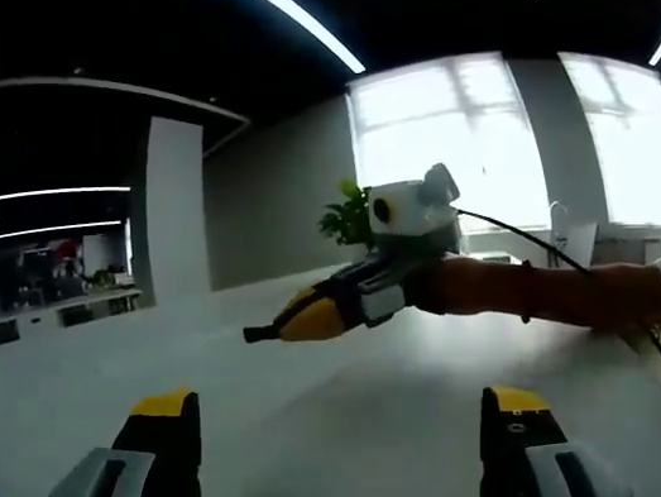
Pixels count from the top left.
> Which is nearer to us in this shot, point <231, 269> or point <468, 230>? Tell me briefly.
Should be point <468, 230>.
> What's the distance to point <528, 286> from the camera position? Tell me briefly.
0.20 m from the camera.
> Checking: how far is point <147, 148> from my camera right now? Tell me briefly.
I'd estimate 2.16 m.
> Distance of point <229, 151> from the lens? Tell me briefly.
Roughly 3.39 m from the viewpoint.
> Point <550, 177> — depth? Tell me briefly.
The camera is 1.62 m from point <550, 177>.
